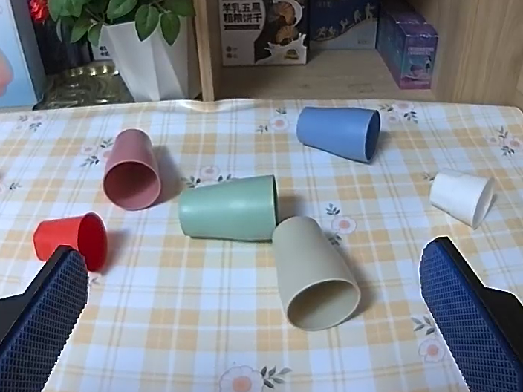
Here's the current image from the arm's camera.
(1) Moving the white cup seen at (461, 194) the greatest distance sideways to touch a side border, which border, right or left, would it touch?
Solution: left
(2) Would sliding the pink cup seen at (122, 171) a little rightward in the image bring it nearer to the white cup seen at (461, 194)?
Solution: yes
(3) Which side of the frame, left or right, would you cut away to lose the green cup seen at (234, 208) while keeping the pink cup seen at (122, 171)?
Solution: right
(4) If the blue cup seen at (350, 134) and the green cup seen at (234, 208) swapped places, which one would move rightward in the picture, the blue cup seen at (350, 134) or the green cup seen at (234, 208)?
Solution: the green cup
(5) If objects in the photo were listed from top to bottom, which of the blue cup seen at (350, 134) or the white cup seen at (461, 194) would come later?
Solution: the white cup
